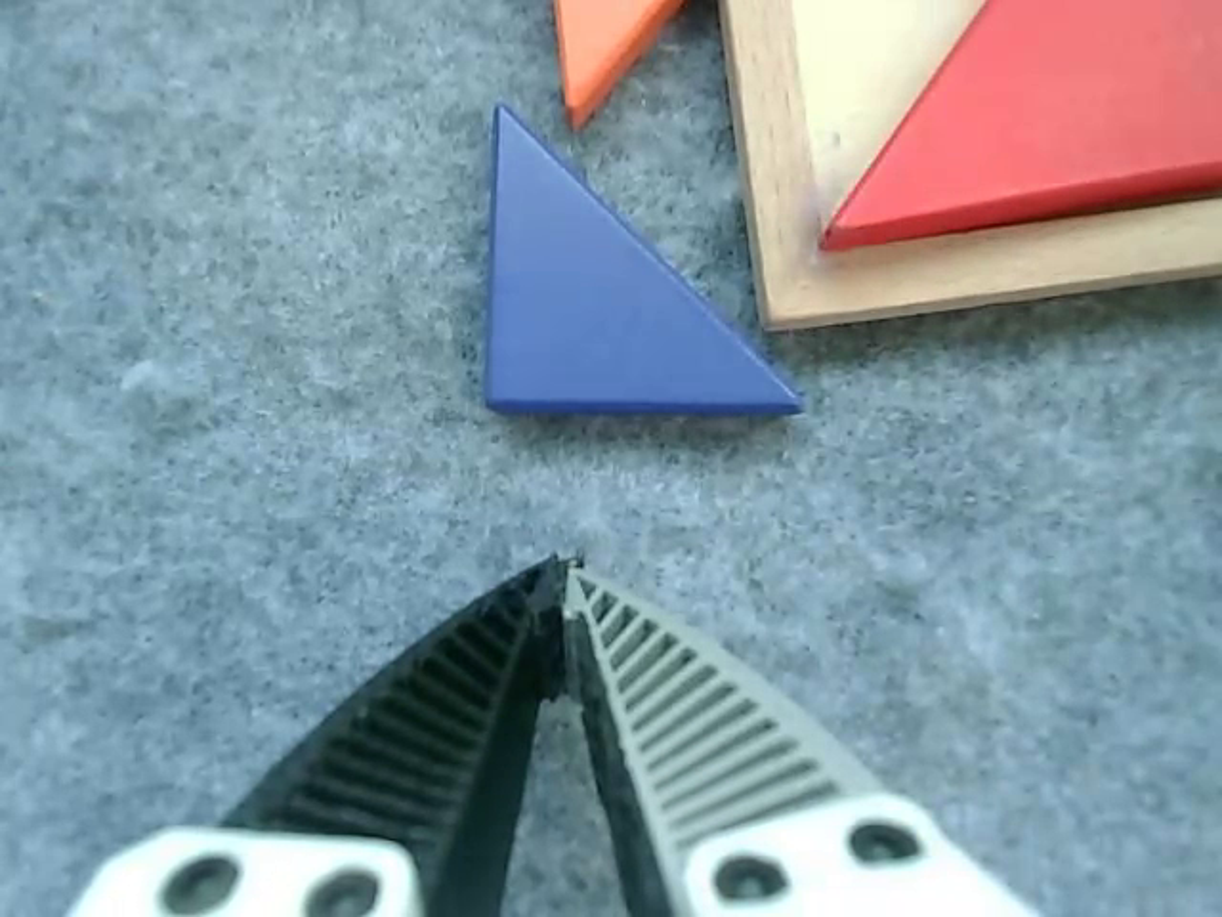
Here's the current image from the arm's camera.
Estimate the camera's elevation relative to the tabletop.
approx. 13.4cm
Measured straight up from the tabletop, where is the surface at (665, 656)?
approx. 2.9cm
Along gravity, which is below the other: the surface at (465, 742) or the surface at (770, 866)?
the surface at (465, 742)
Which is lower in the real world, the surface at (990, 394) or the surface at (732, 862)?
the surface at (990, 394)
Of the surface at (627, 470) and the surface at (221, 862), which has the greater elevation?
the surface at (221, 862)
